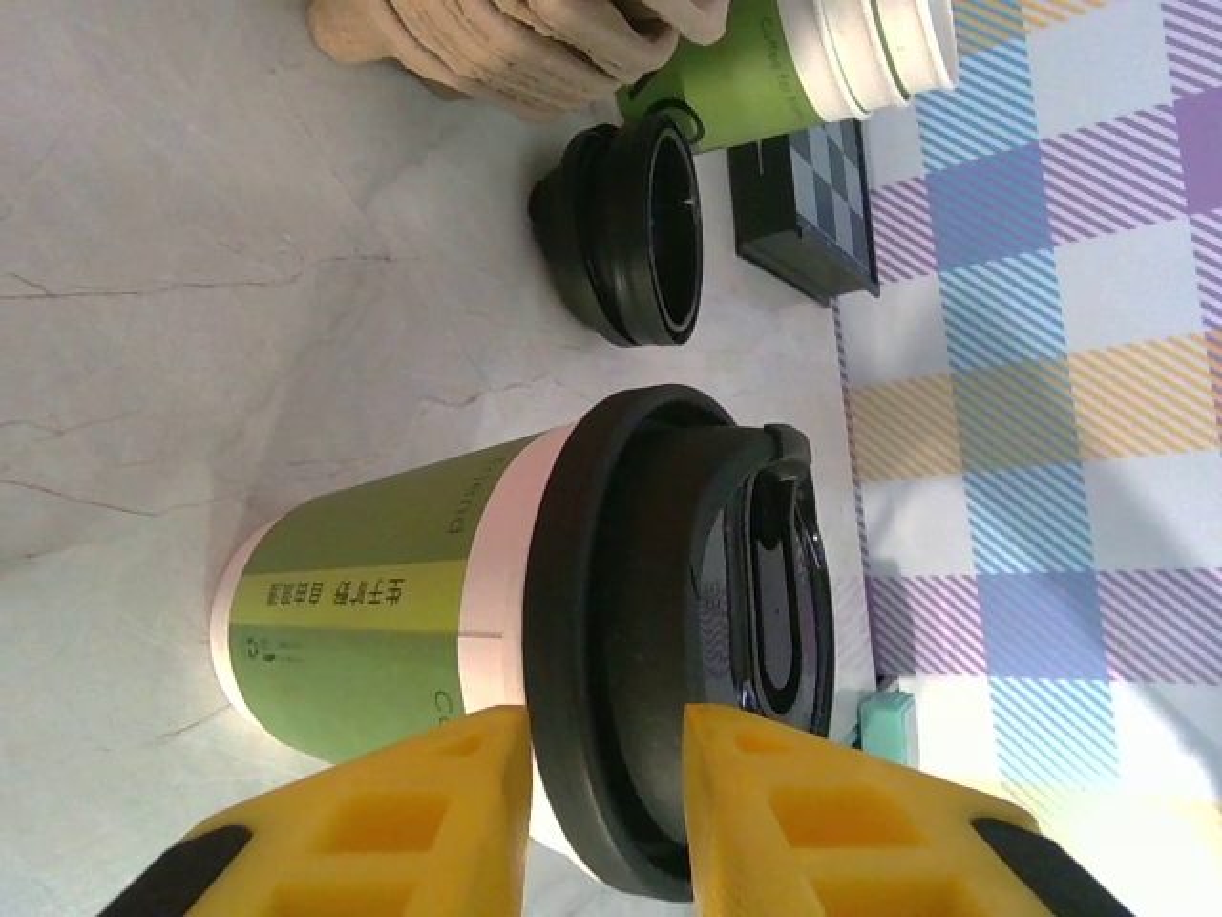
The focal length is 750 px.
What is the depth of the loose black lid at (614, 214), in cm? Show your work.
Actual size: about 8.4 cm
Opposite edges: (608, 125), (625, 346)
Size in pixels = sqrt((625 - 608)^2 + (346 - 125)^2) = 222 px
Distance from the camera = focal length * actual size / size in pixels = 750 * 8.4 / 222 = 28.4 cm
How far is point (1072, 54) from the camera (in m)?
0.593
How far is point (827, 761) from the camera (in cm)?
7.4
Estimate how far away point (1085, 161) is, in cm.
59.0
